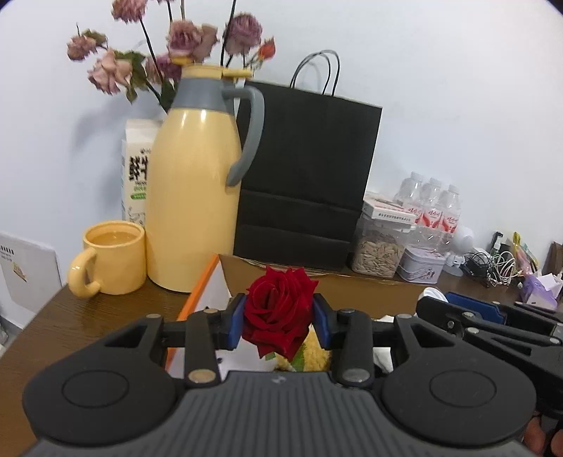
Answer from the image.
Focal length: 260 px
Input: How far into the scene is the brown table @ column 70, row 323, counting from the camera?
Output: 0.233 m
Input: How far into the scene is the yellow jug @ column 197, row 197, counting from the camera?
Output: 0.315 m
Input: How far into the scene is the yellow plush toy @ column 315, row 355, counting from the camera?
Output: 0.229 m
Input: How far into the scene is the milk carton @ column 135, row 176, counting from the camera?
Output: 0.376 m
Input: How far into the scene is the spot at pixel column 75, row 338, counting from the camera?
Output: 0.218 m
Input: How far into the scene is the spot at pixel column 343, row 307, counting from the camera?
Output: 0.363 m
